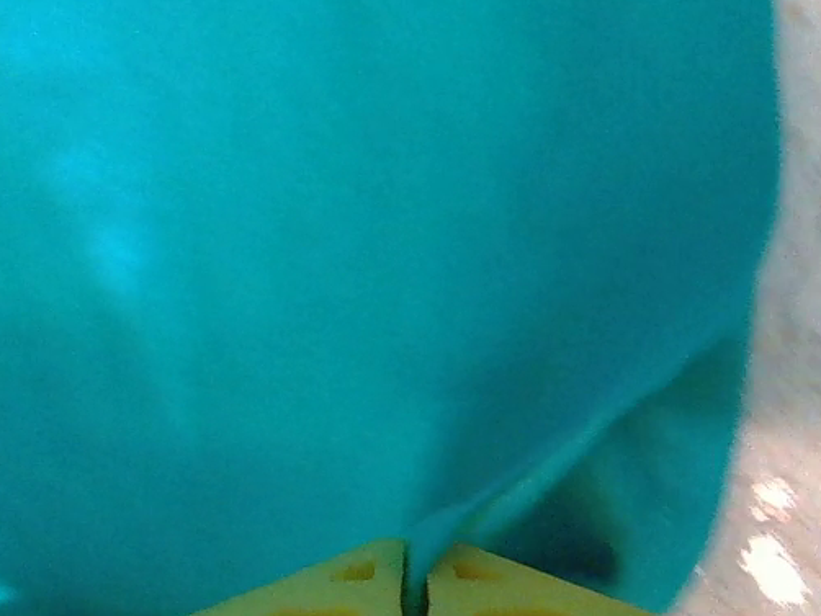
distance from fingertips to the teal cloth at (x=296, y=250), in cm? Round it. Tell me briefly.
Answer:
The fingertips are 7 cm from the teal cloth at (x=296, y=250).
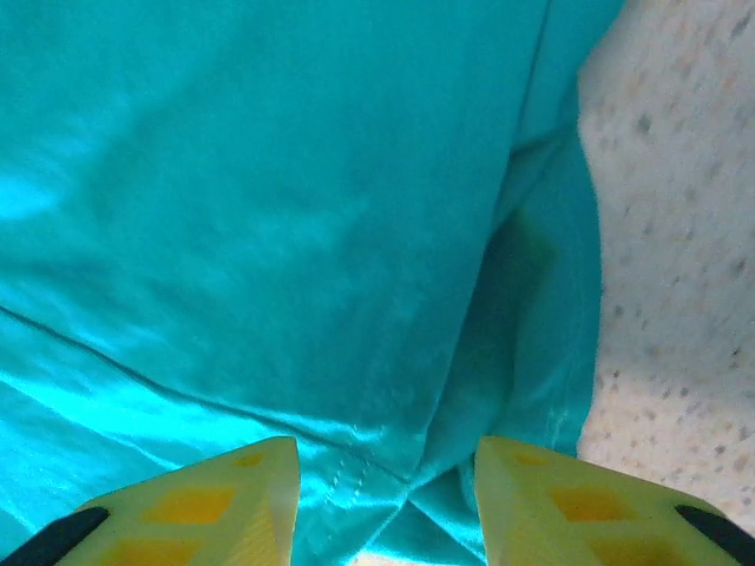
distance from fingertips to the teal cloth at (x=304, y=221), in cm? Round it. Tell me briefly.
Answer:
The fingertips are 7 cm from the teal cloth at (x=304, y=221).
